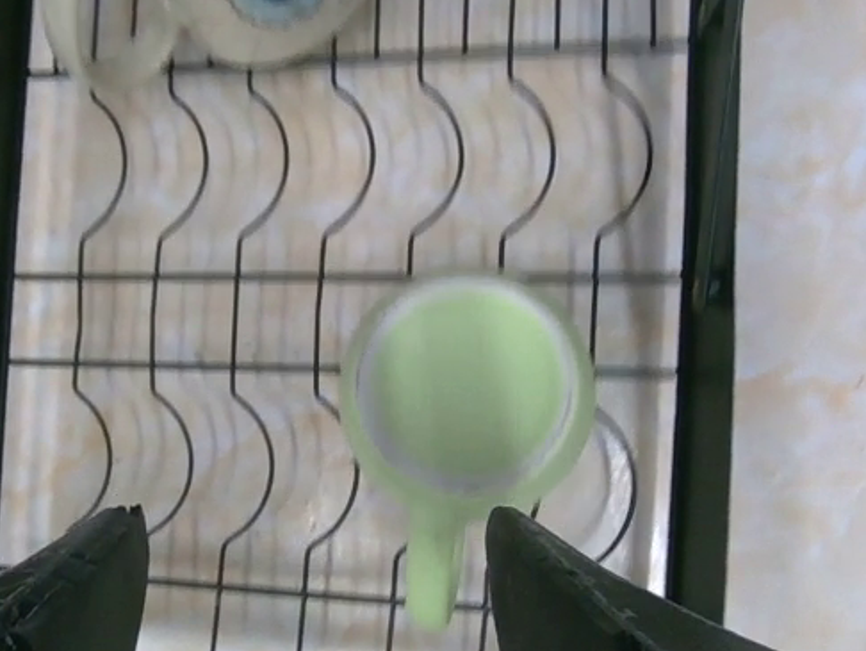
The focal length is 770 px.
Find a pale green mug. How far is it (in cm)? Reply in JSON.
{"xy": [465, 364], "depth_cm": 19.6}
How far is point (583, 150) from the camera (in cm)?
31.8
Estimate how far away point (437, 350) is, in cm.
19.7
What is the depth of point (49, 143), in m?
0.361
